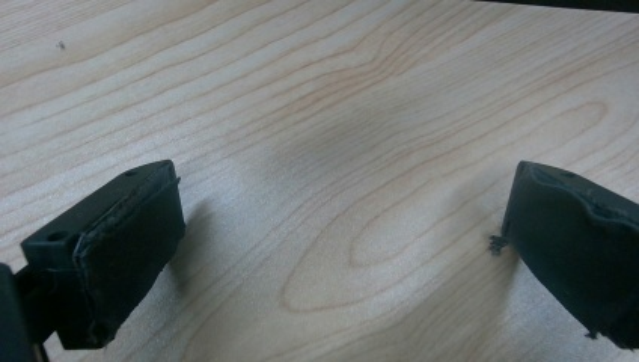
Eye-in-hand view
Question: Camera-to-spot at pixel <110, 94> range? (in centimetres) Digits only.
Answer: 11.9

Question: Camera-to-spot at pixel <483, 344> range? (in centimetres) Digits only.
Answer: 9.0

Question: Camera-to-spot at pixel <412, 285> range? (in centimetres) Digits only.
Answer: 9.6

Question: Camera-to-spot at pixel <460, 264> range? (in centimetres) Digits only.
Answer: 9.8

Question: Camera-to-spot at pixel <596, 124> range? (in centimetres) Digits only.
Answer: 11.3

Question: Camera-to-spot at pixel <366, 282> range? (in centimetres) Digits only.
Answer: 9.6

